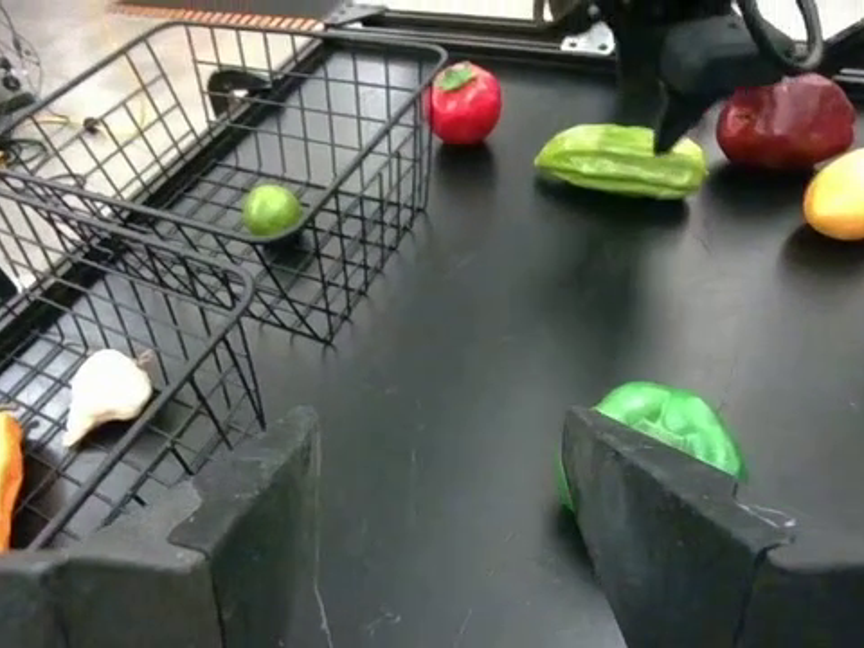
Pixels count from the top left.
If the green lime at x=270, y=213 and the green pepper at x=598, y=155 traded places, would the green lime then be on the left or right of the green pepper at x=598, y=155 in the photo?
Answer: Right.
Which half of the photo would you search to find the green lime, right or left?
Answer: Left.
